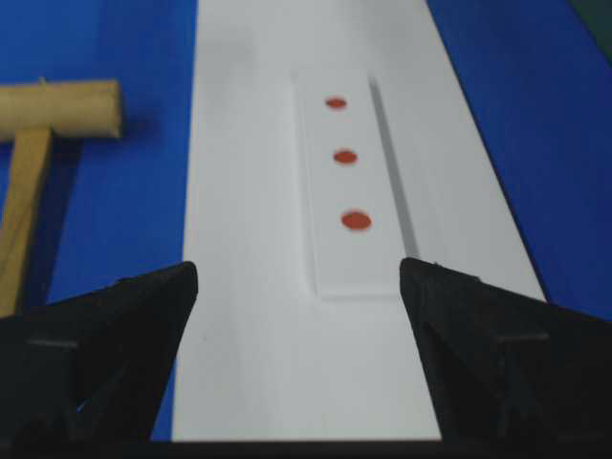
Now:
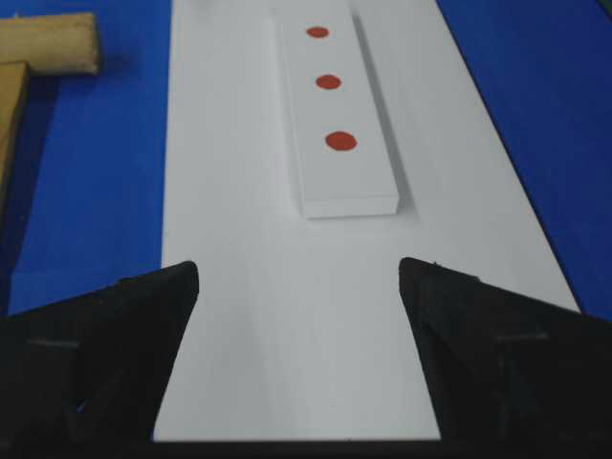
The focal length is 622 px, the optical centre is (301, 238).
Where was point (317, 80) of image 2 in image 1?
[334, 155]
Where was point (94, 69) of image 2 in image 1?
[117, 134]
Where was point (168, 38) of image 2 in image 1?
[189, 101]
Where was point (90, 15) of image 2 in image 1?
[114, 84]
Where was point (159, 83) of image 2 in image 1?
[179, 148]
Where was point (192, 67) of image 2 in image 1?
[212, 132]
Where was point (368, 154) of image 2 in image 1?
[382, 233]
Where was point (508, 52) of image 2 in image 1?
[522, 124]
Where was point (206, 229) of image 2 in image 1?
[221, 305]
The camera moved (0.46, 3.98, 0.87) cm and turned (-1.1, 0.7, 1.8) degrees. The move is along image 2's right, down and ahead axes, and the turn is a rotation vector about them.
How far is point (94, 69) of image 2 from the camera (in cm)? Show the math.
Match in image 1: (117, 134)
Lens distortion: small
With the camera's turn undone = (117, 134) rotated by (1.1, -0.7, -1.8) degrees = (105, 127)
Shift in y = 127 - 69 = 58 px
Pixels from centre = 127 - 238 = -111 px
Depth = (focal length × move down - pixels from centre × move ahead) / shift = (622 × 3.98 - (-111) × 0.87) / 58 = (2475.56 - (-96.57)) / 58 = 2572.13 / 58 = 44.3 cm
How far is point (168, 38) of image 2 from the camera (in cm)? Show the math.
Match in image 1: (189, 101)
Lens distortion: small
With the camera's turn undone = (189, 101) rotated by (1.1, -0.7, -1.8) degrees = (176, 92)
Shift in y = 92 - 38 = 54 px
Pixels from centre = 92 - 238 = -146 px
Depth = (focal length × move down - pixels from centre × move ahead) / shift = (622 × 3.98 - (-146) × 0.87) / 54 = (2475.56 - (-127.02)) / 54 = 2602.58 / 54 = 48.2 cm
